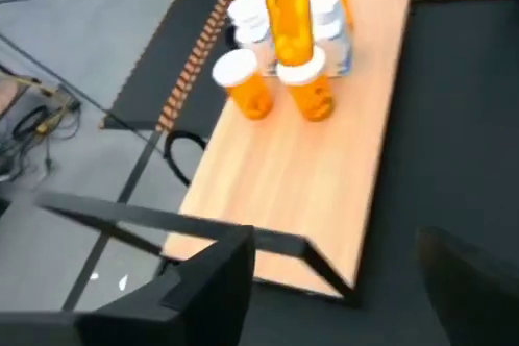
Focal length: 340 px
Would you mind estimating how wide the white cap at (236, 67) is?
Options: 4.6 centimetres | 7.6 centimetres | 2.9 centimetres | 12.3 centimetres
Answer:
4.6 centimetres
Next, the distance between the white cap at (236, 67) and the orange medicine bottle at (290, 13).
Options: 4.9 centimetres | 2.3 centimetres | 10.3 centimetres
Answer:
10.3 centimetres
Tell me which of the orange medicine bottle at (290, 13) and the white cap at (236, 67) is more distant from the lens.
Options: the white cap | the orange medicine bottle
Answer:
the white cap
